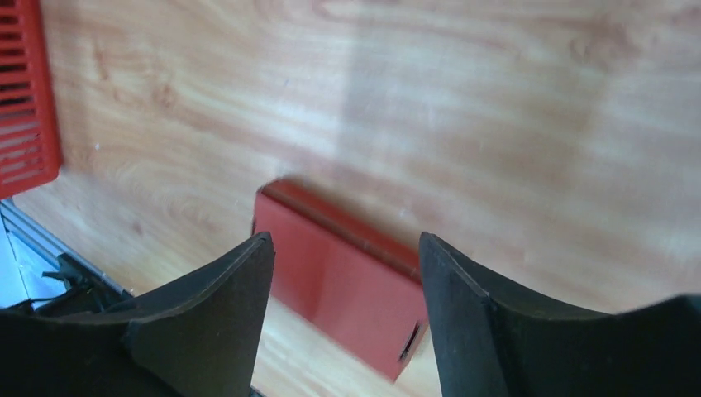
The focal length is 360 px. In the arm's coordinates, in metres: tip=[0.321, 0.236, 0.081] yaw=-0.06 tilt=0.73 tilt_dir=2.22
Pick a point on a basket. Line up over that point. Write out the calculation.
Basket: pixel (30, 150)
Going straight down, the gripper lands at: (398, 191)
Error right in the image ≈ -0.419 m
Error up in the image ≈ -0.011 m (as if seen from straight overhead; perspective puts the point's pixel above the landing spot)
Image right, in the arm's axes = (cos(yaw), sin(yaw)) = (cos(-0.06), sin(-0.06)) = (0.998, -0.060)
Image up, in the arm's axes = (-sin(yaw), cos(yaw)) = (0.060, 0.998)
Move = error right * image right + error up * image up = -0.419 * (0.998, -0.060) + (-0.011) * (0.060, 0.998) = (-0.419, 0.014) m
Target = tip + move = (0.321, 0.236) + (-0.419, 0.014) = (-0.098, 0.250) m
Length of the move = sqrt((-0.419)^2 + 0.014^2) = 0.419 m
Lined up already (within 0.02 m)? 0.419 >= 0.02, so no
